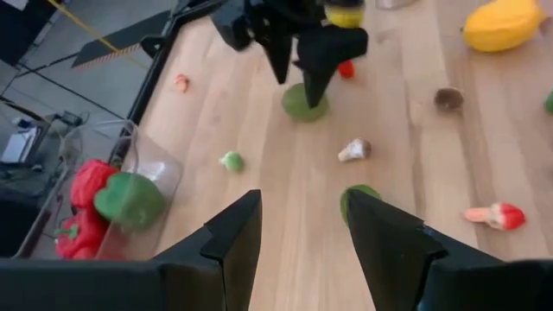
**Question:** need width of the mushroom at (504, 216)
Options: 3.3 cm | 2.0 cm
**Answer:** 2.0 cm

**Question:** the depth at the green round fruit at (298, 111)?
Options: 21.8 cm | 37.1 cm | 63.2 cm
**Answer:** 37.1 cm

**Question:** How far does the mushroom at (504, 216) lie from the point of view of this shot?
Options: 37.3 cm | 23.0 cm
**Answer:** 23.0 cm

